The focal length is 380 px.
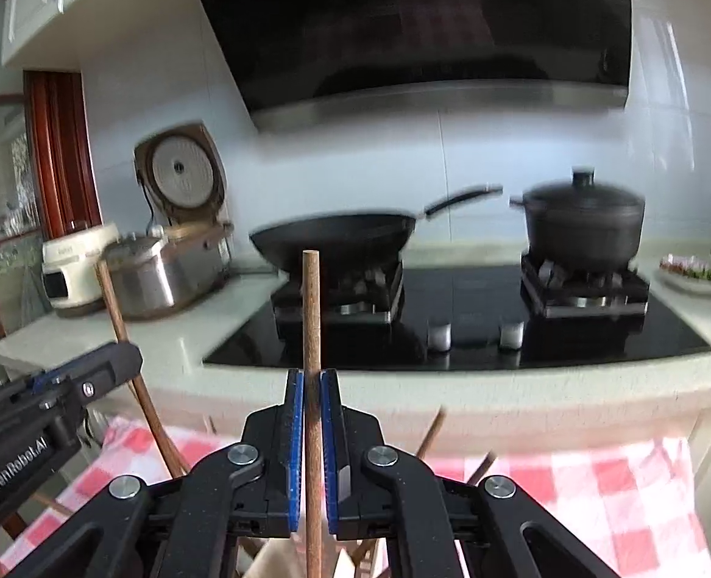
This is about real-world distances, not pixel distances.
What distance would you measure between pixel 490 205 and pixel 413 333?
0.486 meters

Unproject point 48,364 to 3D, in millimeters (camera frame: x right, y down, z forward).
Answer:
(-622, 158, 569)

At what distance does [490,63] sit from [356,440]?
0.802 m

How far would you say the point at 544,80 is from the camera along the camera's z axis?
645 millimetres

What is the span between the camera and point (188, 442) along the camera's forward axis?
0.493 meters

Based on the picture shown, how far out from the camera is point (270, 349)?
565 mm

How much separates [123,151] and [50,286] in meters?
0.526

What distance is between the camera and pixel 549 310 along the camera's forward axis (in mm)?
554

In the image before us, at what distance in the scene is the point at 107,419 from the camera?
0.595m

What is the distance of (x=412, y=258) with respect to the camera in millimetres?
927

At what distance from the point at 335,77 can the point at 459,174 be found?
1.214ft

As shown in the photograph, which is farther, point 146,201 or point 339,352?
point 146,201

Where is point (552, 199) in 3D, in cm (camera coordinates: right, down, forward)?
(32.0, -14.1, 53.4)

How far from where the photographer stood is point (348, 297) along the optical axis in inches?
25.13

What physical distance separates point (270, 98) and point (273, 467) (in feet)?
2.789

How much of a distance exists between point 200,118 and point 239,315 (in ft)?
2.047

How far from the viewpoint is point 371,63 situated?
68.3cm

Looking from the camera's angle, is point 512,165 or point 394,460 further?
point 512,165

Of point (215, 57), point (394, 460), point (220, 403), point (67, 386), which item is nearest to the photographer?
point (394, 460)

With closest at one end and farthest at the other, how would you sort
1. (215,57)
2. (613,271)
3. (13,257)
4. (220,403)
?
(220,403), (613,271), (215,57), (13,257)

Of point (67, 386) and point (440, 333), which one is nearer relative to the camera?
point (67, 386)

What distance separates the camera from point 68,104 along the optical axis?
943 millimetres

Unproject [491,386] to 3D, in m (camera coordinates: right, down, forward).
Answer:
(0.165, 0.114, 0.418)
